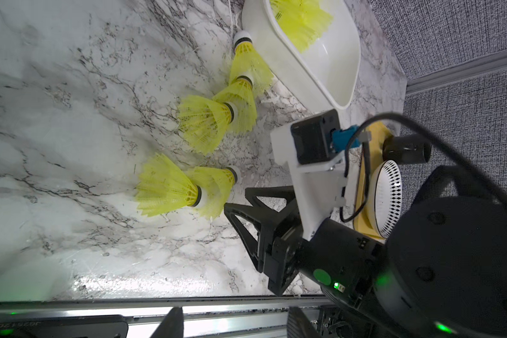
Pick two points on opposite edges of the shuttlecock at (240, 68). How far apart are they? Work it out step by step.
Physical span ≈ 5.1 cm
Edges: (229, 75), (261, 57)
Span in pixels = √((261 − 229)² + (75 − 57)²) = 37 px
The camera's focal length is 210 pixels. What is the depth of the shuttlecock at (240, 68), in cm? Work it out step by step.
Distance from the camera = focal length × physical span / span in pixels = 210 × 5.1 / 37 = 28.9 cm
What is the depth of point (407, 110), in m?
0.799
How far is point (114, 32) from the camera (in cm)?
22.1
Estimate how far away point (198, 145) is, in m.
0.284
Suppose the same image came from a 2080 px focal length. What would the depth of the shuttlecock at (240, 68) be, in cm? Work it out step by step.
Distance from the camera = focal length × physical span / span in pixels = 2080 × 5.1 / 37 = 286.7 cm
